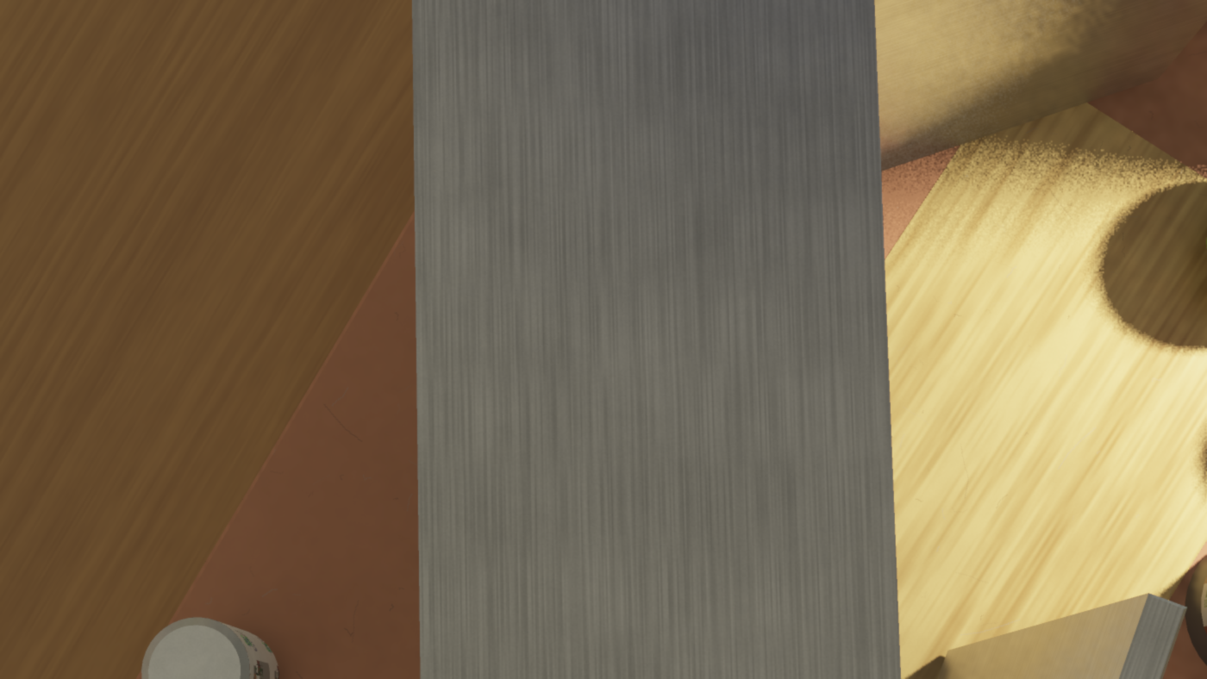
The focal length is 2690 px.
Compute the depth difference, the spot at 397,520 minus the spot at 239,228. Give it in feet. Depth difference is -2.2 feet.
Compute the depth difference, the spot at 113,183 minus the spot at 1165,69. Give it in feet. Depth difference is 2.2 feet.
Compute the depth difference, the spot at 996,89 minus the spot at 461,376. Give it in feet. Depth difference is 1.4 feet.
